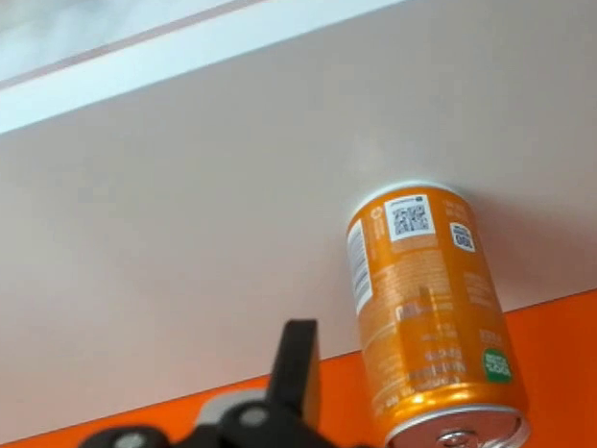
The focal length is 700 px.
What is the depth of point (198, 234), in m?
0.298
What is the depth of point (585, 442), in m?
0.332
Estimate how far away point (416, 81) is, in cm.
25.0
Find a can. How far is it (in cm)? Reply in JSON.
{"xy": [448, 400], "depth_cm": 22.9}
